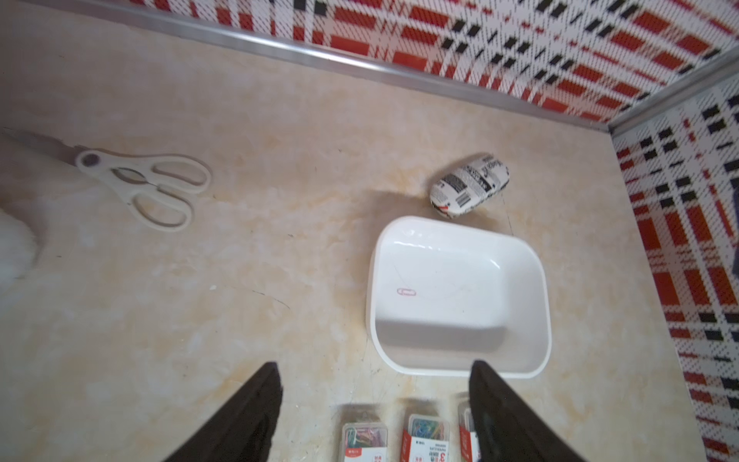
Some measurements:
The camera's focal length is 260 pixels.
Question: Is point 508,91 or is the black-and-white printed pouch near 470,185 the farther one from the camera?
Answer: point 508,91

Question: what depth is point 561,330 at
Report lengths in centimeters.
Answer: 41.9 centimeters.

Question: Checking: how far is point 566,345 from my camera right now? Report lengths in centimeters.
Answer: Around 41.4 centimeters.

